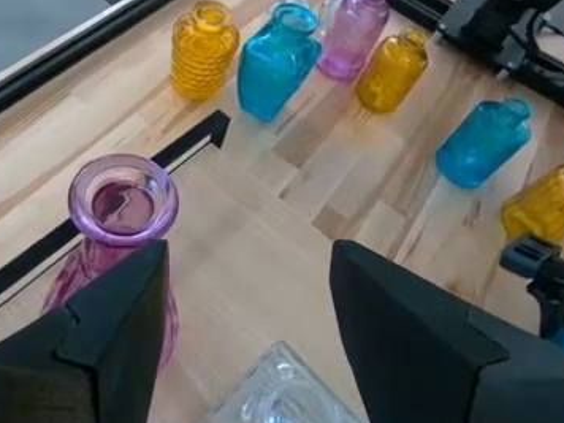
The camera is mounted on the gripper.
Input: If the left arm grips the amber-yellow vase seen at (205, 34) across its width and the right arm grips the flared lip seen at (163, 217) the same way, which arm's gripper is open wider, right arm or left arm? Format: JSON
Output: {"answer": "left arm"}
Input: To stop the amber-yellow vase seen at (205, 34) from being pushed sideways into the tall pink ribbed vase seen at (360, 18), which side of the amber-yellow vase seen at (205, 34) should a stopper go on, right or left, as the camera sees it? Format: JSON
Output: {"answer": "right"}
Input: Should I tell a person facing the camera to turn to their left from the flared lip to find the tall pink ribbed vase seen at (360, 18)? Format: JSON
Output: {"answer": "yes"}
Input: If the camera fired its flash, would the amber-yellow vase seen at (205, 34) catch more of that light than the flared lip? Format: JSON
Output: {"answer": "no"}
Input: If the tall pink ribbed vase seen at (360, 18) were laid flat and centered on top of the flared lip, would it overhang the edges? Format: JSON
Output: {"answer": "yes"}
